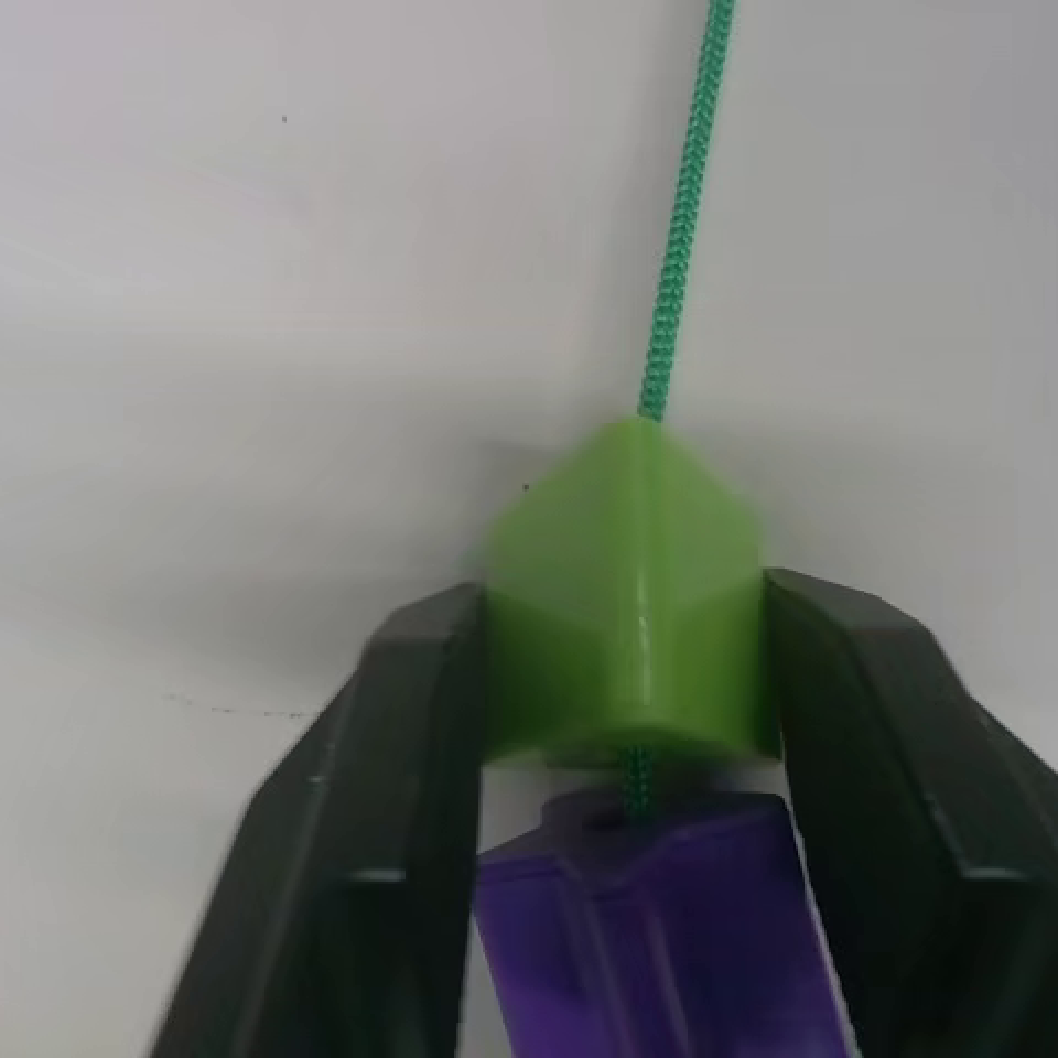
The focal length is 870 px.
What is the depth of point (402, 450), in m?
0.11
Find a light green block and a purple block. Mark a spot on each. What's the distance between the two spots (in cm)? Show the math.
Light green block: at (627, 629), depth ≈ 7.7 cm
Purple block: at (640, 926), depth ≈ 7.9 cm
Gap across the image ≈ 2.8 cm
Depth gap = 7.9 − 7.7 = 0.2 cm
Distance = √(gap across the image² + depth gap²) = √(2.8² + 0.2²) = 2.8 cm
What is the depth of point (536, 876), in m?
0.09
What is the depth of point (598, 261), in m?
0.11
